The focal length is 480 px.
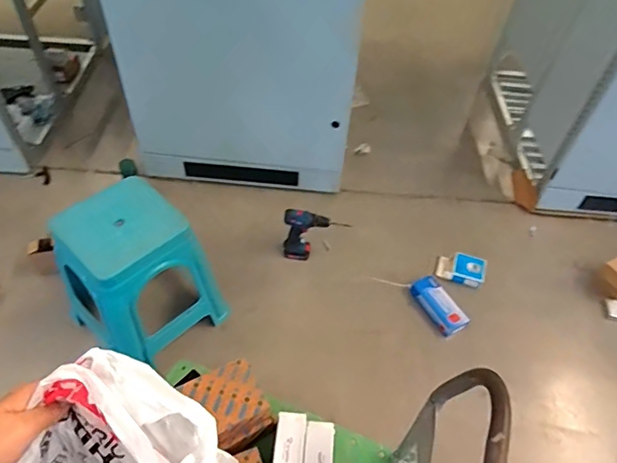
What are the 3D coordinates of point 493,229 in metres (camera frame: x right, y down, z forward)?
(0.705, -0.009, 1.825)

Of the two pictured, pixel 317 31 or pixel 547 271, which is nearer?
pixel 317 31

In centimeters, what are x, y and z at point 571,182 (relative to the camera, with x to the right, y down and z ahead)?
(100.2, -18.7, 182.7)

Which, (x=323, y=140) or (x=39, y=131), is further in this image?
(x=39, y=131)

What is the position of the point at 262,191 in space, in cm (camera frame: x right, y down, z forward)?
(-18.1, -15.5, 186.9)

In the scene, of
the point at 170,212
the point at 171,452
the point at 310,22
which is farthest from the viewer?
the point at 310,22

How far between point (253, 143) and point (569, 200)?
4.054ft

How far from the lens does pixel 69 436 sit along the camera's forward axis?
46.1 centimetres

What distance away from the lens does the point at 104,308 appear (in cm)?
120.1

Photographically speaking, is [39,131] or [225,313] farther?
[39,131]

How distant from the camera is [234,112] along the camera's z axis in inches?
67.23

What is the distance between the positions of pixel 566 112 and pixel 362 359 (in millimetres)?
1296

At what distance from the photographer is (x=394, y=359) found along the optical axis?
150.4cm

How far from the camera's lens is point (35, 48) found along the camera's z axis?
2141 millimetres

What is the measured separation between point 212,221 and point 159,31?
683 mm

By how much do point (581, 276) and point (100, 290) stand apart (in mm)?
1542

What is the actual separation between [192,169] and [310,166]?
1.483ft

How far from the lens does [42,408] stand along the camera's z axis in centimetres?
43.9

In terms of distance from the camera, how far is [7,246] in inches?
70.38

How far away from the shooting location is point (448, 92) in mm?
2348

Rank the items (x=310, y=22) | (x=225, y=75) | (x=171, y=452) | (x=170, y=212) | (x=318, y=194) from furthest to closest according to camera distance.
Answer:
(x=318, y=194) > (x=225, y=75) > (x=310, y=22) > (x=170, y=212) > (x=171, y=452)

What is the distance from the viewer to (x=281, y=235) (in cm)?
174.2

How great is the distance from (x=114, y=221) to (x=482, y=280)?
1.173 m
